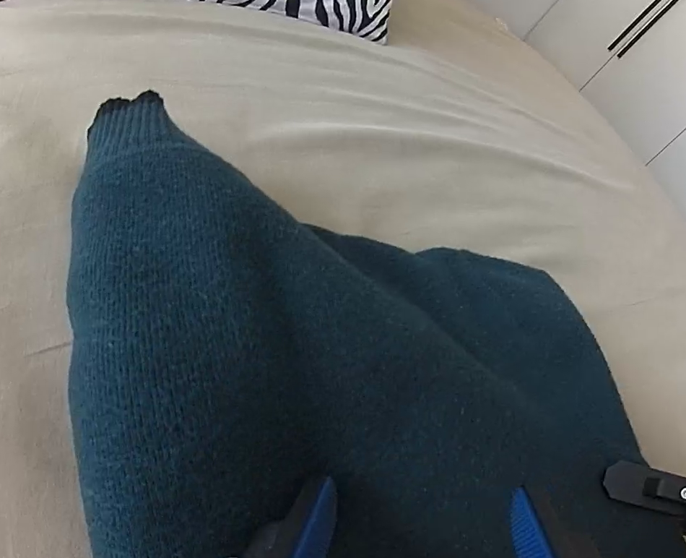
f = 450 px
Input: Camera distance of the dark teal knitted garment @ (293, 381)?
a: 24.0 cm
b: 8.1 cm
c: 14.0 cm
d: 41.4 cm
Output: c: 14.0 cm
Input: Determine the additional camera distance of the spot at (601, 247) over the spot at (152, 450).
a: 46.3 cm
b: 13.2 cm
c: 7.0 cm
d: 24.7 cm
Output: d: 24.7 cm
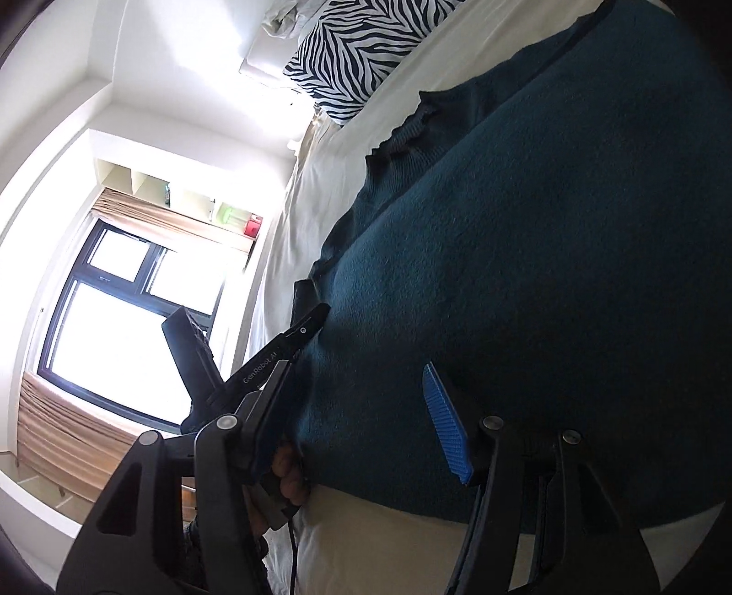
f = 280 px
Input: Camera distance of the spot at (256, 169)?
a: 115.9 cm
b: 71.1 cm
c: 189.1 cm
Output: c: 189.1 cm
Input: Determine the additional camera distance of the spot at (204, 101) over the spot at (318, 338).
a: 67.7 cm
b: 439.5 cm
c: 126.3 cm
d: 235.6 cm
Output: c: 126.3 cm
